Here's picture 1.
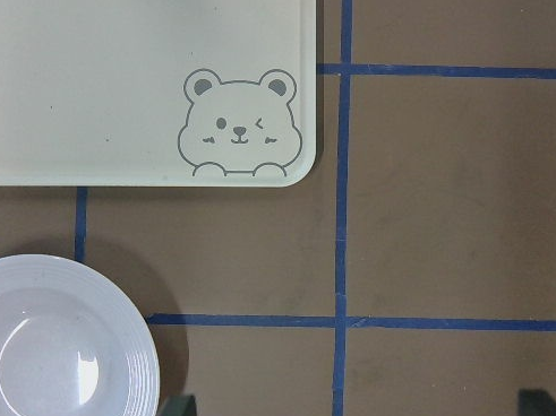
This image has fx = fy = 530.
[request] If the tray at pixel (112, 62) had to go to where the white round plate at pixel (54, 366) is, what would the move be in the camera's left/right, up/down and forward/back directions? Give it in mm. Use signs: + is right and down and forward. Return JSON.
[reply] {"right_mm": -50, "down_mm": 286, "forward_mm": -11}
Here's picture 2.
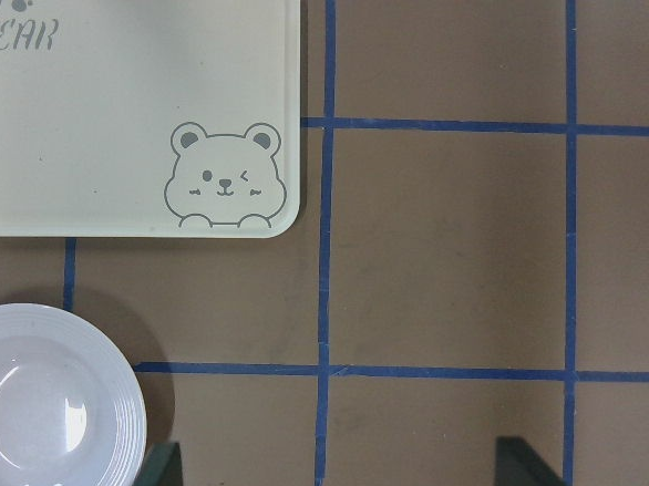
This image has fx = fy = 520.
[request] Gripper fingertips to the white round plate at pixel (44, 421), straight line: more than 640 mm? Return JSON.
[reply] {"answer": false}
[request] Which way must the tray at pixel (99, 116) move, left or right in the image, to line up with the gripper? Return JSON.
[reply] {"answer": "right"}
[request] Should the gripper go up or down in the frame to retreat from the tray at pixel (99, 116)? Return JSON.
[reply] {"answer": "down"}
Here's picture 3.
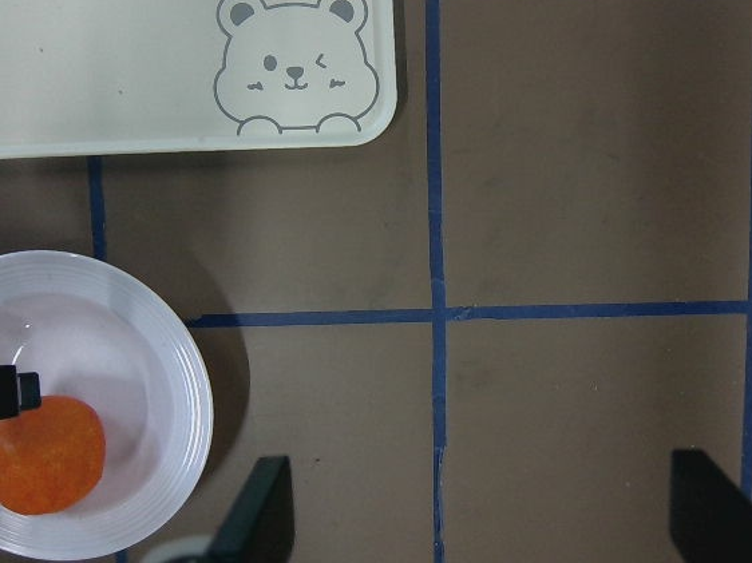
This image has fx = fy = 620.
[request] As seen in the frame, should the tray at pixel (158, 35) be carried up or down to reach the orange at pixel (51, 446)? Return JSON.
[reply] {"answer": "down"}
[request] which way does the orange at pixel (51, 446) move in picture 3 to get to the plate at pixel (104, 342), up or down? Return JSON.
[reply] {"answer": "up"}
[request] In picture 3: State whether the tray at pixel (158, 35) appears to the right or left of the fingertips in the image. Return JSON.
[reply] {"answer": "left"}
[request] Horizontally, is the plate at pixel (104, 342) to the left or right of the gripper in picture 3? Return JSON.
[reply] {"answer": "left"}
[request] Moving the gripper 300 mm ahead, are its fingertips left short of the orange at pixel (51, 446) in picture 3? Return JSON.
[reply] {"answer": false}
